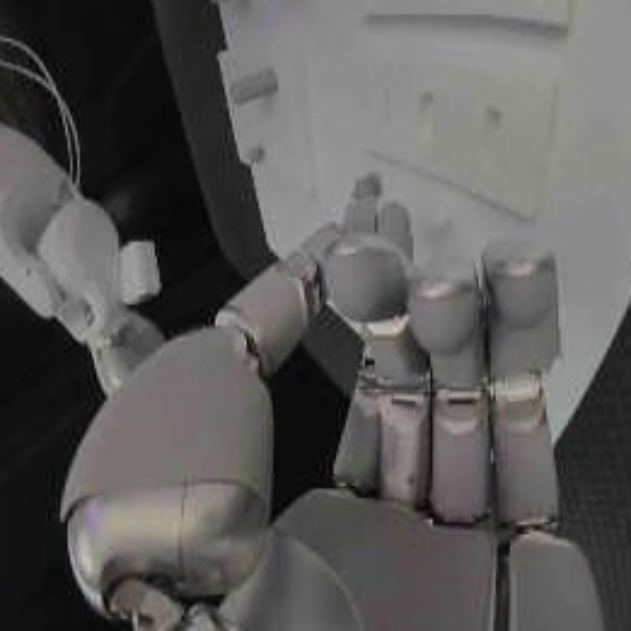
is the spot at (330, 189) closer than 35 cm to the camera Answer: yes
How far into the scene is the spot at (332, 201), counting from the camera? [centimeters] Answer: 26.7
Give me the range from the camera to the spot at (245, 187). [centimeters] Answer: 45.0
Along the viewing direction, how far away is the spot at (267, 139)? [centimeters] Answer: 29.2
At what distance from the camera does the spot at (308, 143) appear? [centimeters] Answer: 25.1
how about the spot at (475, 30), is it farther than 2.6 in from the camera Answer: yes
